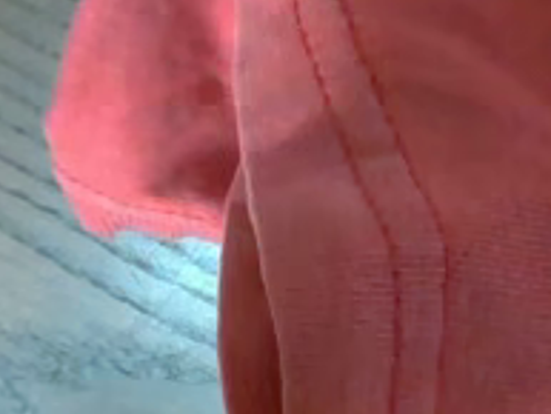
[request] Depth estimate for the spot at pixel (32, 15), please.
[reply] Relative to the camera, the spot at pixel (32, 15) sits at a depth of 189 millimetres.
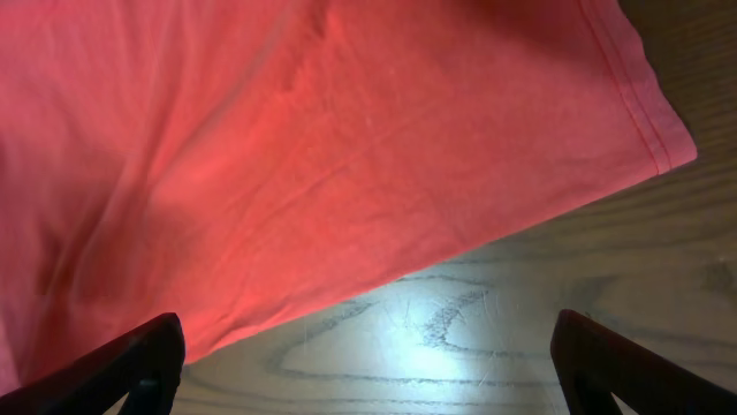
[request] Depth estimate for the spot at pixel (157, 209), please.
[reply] Relative to the camera, the spot at pixel (157, 209) sits at a depth of 312 millimetres.
